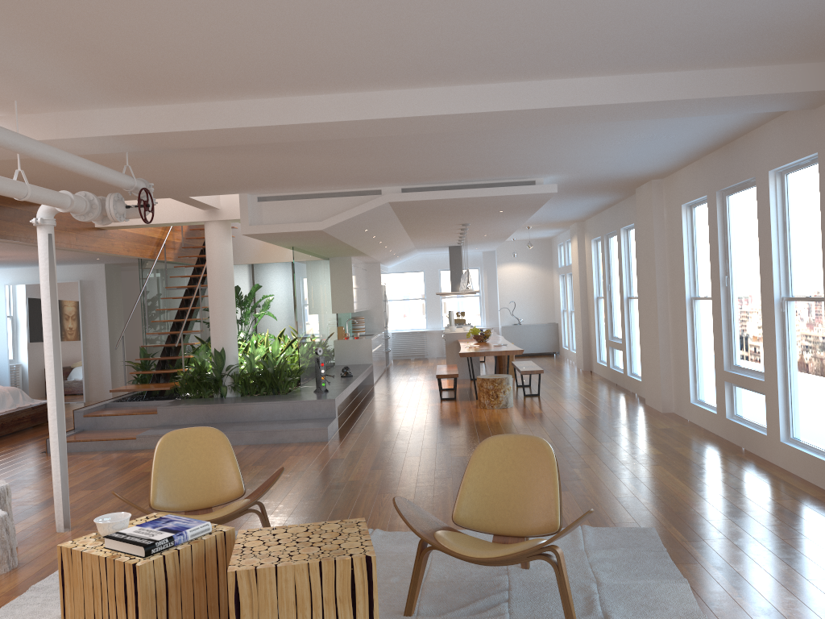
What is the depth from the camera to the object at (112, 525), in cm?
310.6
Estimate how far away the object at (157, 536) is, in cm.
301.2
